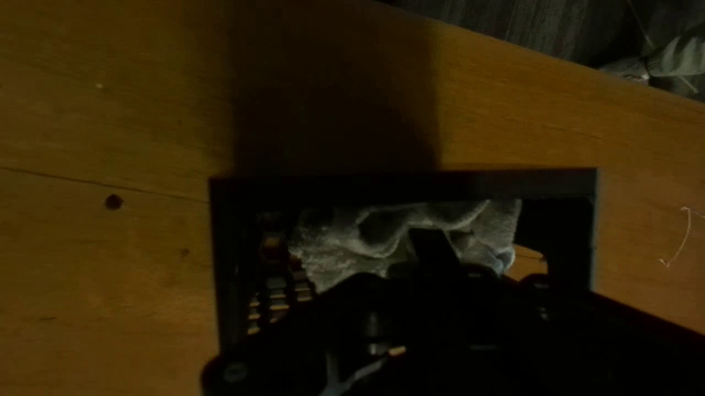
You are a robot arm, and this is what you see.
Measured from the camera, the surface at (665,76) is 1.31 metres away.
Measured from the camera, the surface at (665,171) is 0.31 metres away.
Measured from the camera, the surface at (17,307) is 0.23 metres away.
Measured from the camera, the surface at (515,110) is 0.28 metres away.
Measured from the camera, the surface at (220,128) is 0.24 metres away.
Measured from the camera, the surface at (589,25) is 1.32 metres away.
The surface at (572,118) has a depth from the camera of 0.29 metres.
